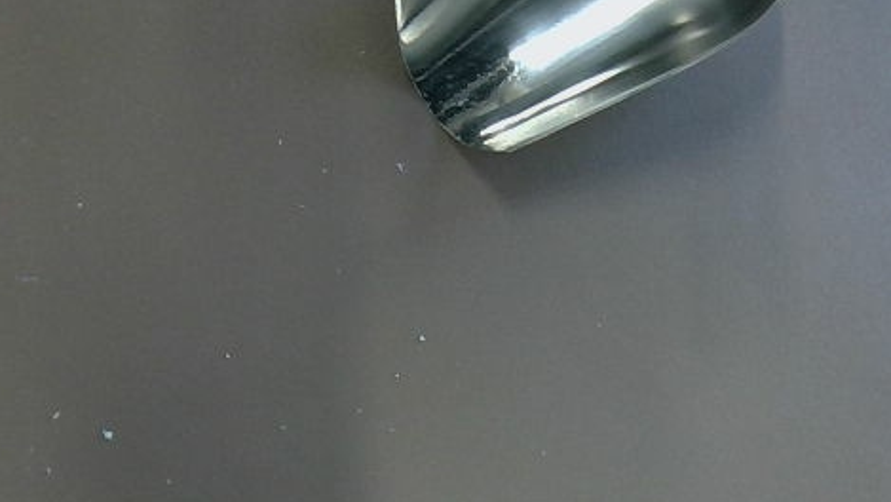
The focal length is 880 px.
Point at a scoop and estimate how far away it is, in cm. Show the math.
Position in the image: (544, 10)
Endpoints: (398, 26), (745, 26)
Apparent size = 745 − 398 = 347 px
Physical size ≈ 11.8 cm
Depth = focal length × physical size ÷ apparent size = 880 × 11.8 ÷ 347 = 29.9 cm
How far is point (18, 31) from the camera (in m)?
0.312
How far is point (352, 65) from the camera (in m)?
0.317
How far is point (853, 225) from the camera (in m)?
0.325
